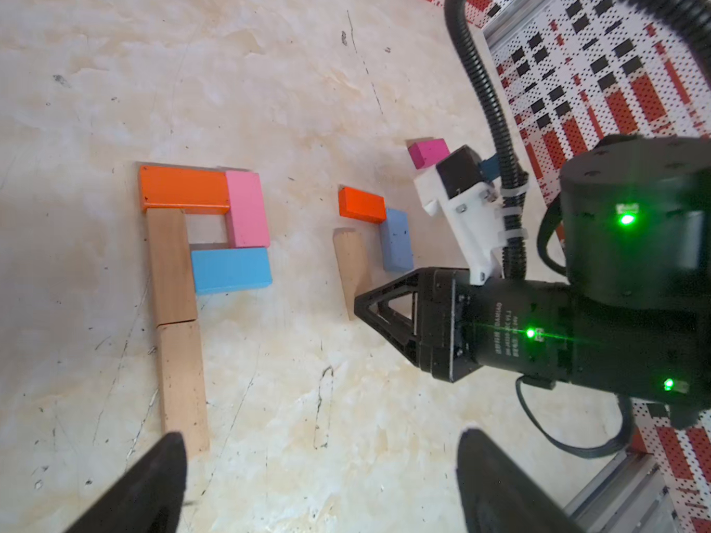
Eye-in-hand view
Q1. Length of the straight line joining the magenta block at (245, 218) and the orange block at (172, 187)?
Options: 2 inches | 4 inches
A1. 2 inches

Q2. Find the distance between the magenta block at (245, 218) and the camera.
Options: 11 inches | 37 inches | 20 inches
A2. 11 inches

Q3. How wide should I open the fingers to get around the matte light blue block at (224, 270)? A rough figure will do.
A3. 1 inch

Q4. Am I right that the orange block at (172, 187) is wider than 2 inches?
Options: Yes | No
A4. No

